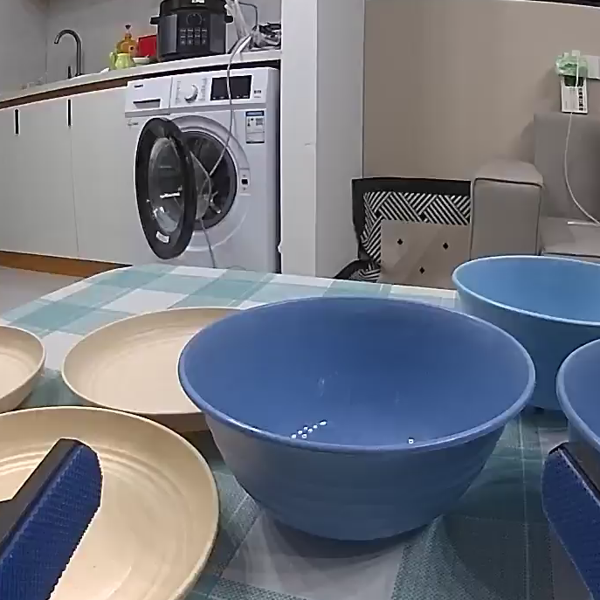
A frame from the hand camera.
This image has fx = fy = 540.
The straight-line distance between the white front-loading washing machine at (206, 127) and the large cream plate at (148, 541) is 1698 mm.
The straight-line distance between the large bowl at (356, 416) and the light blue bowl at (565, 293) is 230 mm.
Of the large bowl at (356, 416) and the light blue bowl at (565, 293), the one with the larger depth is the light blue bowl.
